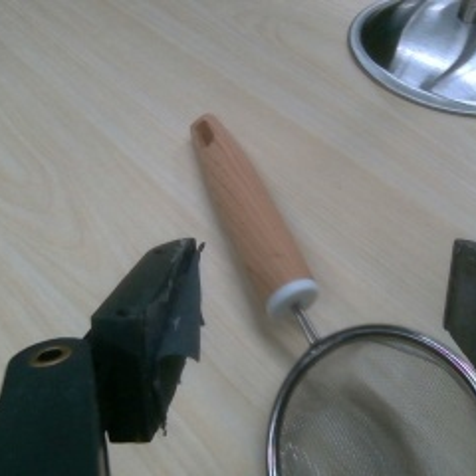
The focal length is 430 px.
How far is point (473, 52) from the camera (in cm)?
27.1
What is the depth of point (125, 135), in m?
0.230
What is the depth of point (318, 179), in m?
0.212
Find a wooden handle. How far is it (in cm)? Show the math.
Pixel: (252, 215)
Endpoints: (223, 227), (273, 204)
Size in the image = √((273 − 223)² + (227 − 204)²) = 55 px
Real size ≈ 2.3 cm
Depth = focal length × real size ÷ size in the image = 430 × 2.3 ÷ 55 = 18.0 cm
